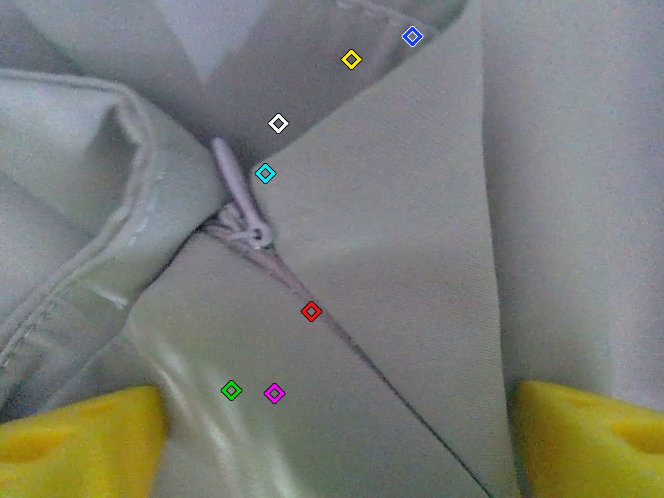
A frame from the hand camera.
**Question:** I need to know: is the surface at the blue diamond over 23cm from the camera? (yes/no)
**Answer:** no

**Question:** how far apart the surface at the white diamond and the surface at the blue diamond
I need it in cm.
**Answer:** 4cm

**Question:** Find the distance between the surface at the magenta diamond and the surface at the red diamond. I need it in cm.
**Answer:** 2cm

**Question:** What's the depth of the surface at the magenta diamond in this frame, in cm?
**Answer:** 9cm

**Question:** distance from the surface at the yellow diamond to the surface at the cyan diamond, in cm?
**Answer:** 4cm

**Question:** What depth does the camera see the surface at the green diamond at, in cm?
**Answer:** 9cm

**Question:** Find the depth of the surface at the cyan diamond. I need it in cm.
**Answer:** 9cm

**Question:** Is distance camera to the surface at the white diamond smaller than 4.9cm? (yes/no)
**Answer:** no

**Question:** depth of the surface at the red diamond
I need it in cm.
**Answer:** 9cm

